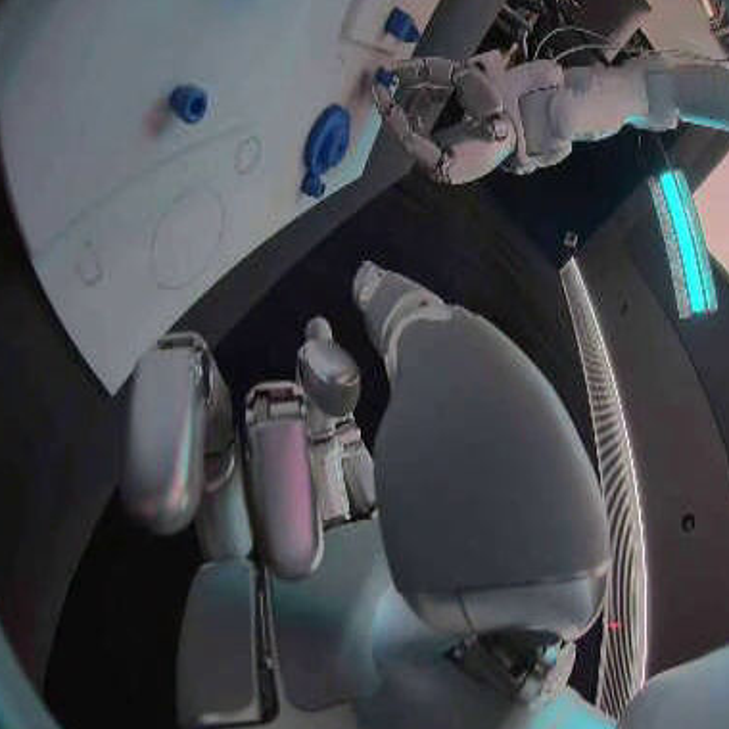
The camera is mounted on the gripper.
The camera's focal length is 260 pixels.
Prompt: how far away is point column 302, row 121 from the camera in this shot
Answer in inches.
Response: ~7.0 inches

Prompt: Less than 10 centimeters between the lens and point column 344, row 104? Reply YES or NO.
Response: NO

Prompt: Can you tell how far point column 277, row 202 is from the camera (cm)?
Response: ~22.4 centimeters

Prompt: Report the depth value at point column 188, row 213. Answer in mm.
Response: ~135 millimeters

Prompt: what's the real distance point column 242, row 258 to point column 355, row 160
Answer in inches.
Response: ~8.4 inches

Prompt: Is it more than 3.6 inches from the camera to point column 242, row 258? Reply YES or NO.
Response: YES

